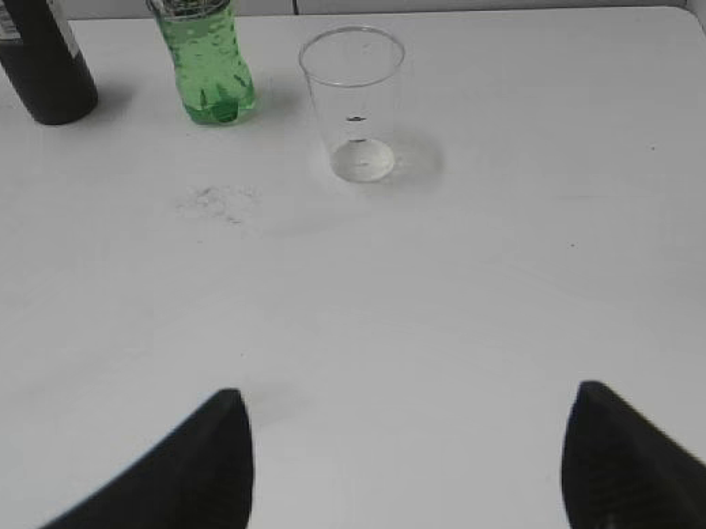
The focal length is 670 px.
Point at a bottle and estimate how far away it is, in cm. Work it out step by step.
Pixel: (29, 34)
Endpoints: (5, 70), (73, 39)
Size in pixels = sqrt((73 - 5)^2 + (70 - 39)^2) = 75 px
Physical size: about 5.7 cm
Distance = focal length * physical size / size in pixels = 670 * 5.7 / 75 = 50.9 cm
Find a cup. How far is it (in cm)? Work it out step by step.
Pixel: (350, 64)
Endpoints: (352, 26), (352, 181)
Size in pixels = 181 - 26 = 155 px
Physical size: about 10.8 cm
Distance = focal length * physical size / size in pixels = 670 * 10.8 / 155 = 46.7 cm
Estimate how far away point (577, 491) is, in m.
0.115
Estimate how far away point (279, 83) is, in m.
0.589
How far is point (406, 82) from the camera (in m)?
0.583
